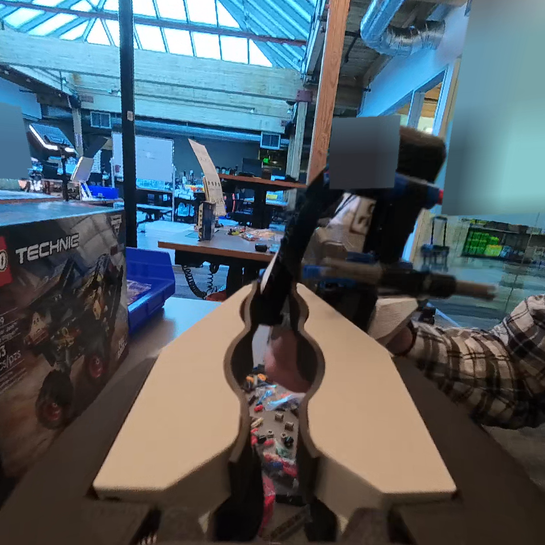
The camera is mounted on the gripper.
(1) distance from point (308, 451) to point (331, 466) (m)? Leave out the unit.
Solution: 0.005
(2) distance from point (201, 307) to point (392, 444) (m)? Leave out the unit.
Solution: 0.656
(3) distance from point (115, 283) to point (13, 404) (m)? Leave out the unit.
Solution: 0.200
